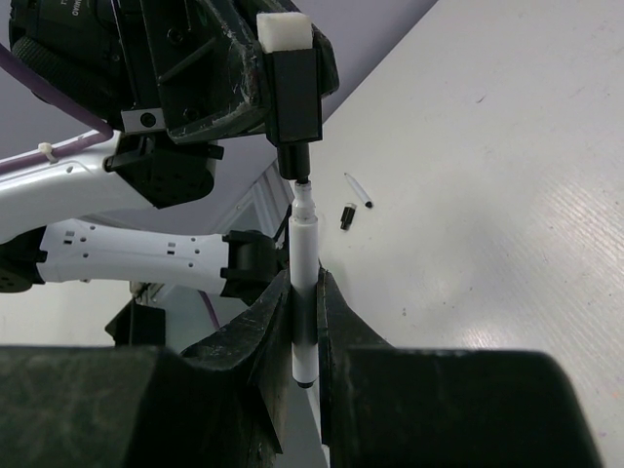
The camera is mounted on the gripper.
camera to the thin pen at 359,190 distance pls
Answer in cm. 57.1
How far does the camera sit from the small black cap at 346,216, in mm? 564
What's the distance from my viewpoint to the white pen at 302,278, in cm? 12.4
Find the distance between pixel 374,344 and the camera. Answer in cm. 8.0
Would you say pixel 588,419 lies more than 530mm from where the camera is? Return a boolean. false
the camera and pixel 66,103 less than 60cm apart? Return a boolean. true
